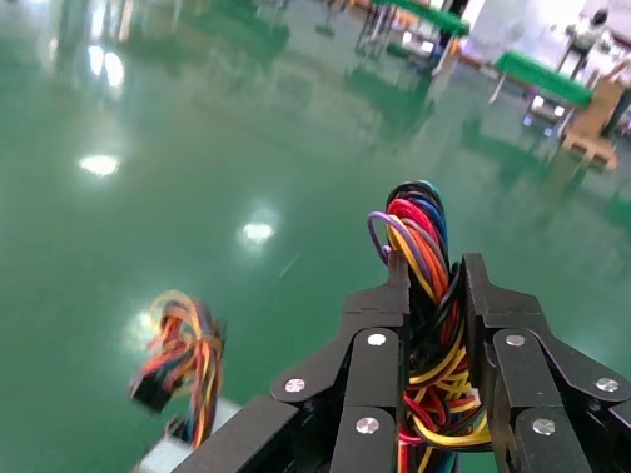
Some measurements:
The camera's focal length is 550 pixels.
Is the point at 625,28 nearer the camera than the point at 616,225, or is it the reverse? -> point at 616,225
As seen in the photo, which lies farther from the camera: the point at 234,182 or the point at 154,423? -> point at 234,182
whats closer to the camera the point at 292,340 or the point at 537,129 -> point at 292,340
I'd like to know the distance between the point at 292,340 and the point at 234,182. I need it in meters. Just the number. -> 0.9
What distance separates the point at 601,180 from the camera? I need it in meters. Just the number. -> 4.1
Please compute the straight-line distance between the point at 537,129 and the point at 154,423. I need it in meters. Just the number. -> 4.3
